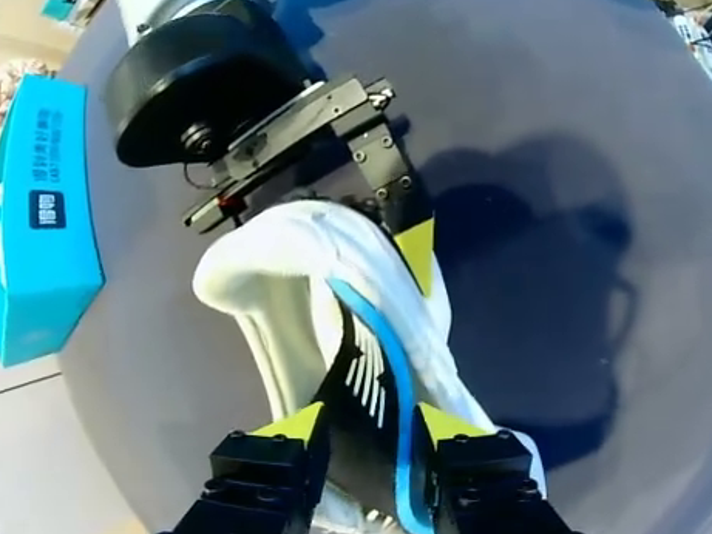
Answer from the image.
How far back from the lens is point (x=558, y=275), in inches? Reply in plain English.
Point (x=558, y=275) lies at roughly 6.7 inches from the camera.
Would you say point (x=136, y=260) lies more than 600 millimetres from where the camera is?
No.
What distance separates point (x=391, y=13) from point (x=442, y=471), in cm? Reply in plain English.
The actual distance between point (x=391, y=13) and point (x=442, y=471) is close to 27.5 centimetres.
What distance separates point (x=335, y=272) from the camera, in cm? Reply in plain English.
Point (x=335, y=272) has a depth from the camera of 11.1 centimetres.
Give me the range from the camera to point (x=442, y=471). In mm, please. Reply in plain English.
The distance from the camera to point (x=442, y=471) is 72 millimetres.
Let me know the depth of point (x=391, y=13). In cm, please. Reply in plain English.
In this image, the depth of point (x=391, y=13) is roughly 19.2 centimetres.
